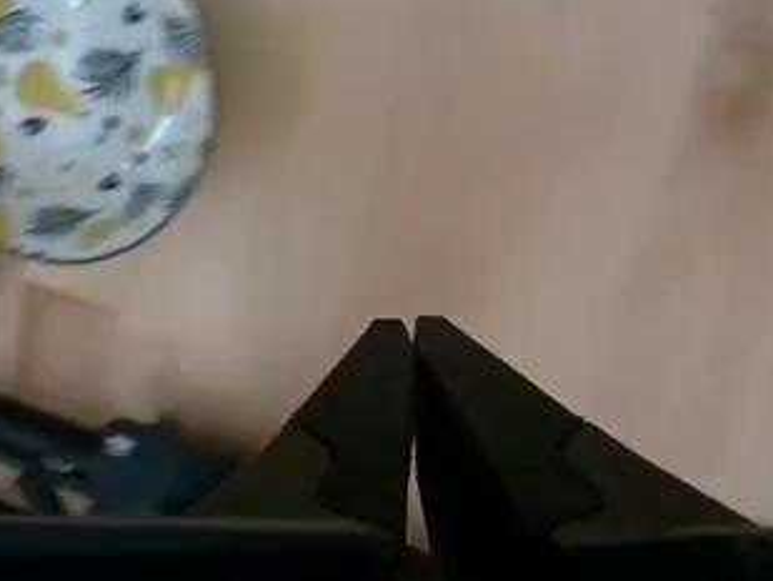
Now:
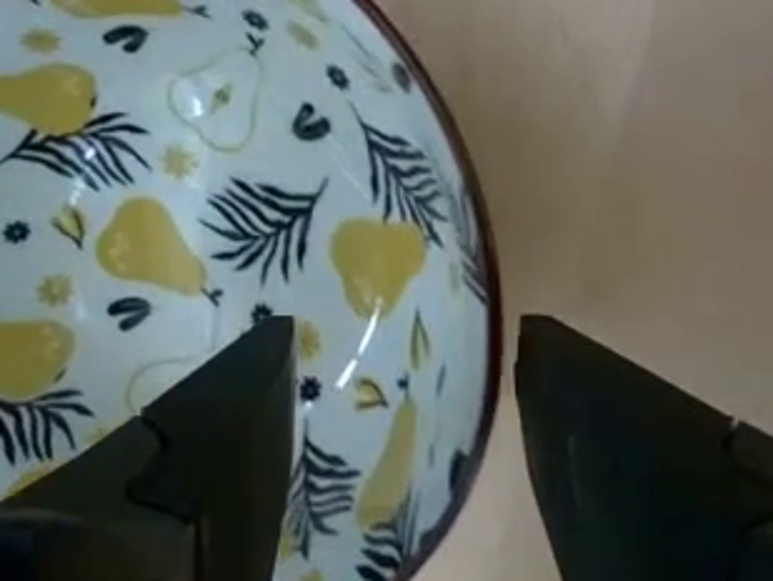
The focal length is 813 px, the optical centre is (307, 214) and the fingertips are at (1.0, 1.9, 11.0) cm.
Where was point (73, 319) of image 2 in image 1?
[0, 130]
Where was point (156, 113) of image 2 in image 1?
[46, 9]
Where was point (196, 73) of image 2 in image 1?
out of view
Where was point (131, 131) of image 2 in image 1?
[33, 20]
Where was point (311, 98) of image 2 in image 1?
[133, 2]
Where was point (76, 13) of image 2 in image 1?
out of view
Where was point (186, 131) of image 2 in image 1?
[63, 20]
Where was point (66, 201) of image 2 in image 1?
out of view
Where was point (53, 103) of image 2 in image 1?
out of view
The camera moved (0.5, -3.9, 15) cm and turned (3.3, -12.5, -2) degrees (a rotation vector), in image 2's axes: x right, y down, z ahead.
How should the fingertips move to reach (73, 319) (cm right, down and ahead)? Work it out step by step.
In image 1: (0, 130)
Lens distortion: small
With the camera's turn undone = (0, 130) rotated by (-3.3, 12.5, 2) degrees = (193, 174)
Disparity in y = 174 - 319 = -145 px
Pixels from centre = 174 - 214 = -40 px
Depth = (focal length × move down - pixels from centre × move ahead) / disparity = (813 × (-3.9) - (-40) × 15) / (-145) = (-3170.7 - (-600)) / (-145) = -2570.7 / (-145) = 17.7 cm
Right of the camera = (x - centre x) × depth / focal length = (73 - 307) × 17.7 / 813 = -5.1 cm
Down from the camera = (y - centre y) × depth / focal length = (319 - 214) × 17.7 / 813 = 2.3 cm
From the fingertips = (right, down, depth) - fingertips = (-5.1, 2.3, 17.7) - (1.0, 1.9, 11.0) = (-6.1, 0.4, 6.7) cm
Between the fingers? no
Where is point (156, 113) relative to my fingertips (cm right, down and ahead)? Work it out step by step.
In image 1: (46, 9)
Lens distortion: small
With the camera's turn undone = (46, 9) rotated by (-3.3, 12.5, 2) degrees = (240, 60)
Disparity in x = 240 - 156 = 84 px
Pixels from centre = 240 - 307 = -67 px
Depth = (focal length × move right - pixels from centre × move ahead) / disparity = (813 × 0.5 - (-67) × 15) / 84 = (406.5 - (-1005)) / 84 = 1411.5 / 84 = 16.8 cm
Right of the camera = (x - centre x) × depth / focal length = (156 - 307) × 16.8 / 813 = -3.1 cm
Down from the camera = (y - centre y) × depth / focal length = (113 - 214) × 16.8 / 813 = -2.1 cm
From the fingertips = (right, down, depth) - fingertips = (-3.1, -2.1, 16.8) - (1.0, 1.9, 11.0) = (-4.1, -4.0, 5.8) cm
Between the fingers? no
